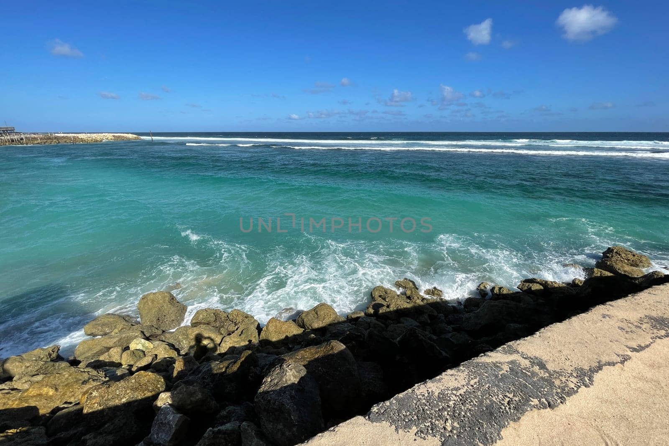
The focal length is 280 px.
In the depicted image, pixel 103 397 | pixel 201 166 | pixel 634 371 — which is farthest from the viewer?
pixel 201 166

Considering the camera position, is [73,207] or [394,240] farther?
[73,207]

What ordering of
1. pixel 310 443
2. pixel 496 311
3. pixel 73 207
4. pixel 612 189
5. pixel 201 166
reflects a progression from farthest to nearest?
pixel 201 166 > pixel 612 189 > pixel 73 207 > pixel 496 311 > pixel 310 443

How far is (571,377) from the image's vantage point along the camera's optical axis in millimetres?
3350

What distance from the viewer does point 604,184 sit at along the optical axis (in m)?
22.6

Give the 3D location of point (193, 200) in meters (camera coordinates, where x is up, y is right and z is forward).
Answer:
(1.60, -9.81, 19.84)

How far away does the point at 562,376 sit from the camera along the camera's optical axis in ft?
11.0

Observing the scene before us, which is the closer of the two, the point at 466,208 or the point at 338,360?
the point at 338,360

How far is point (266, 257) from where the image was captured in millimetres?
11750

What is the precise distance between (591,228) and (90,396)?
19.3 metres

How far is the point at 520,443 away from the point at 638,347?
102 inches

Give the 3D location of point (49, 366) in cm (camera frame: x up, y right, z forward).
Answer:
(-300, -595, 594)

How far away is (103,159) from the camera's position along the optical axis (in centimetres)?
3897

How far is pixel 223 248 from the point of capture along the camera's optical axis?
12.4 meters

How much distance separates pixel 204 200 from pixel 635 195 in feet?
97.1

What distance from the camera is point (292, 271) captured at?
35.3 ft

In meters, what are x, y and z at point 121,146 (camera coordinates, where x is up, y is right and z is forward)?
(15.91, -44.55, 59.50)

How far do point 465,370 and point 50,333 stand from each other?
10.3 meters

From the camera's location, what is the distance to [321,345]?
433cm

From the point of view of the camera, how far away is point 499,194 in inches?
807

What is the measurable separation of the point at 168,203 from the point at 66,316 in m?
11.8

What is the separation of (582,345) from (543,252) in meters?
9.52

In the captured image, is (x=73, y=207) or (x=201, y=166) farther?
(x=201, y=166)
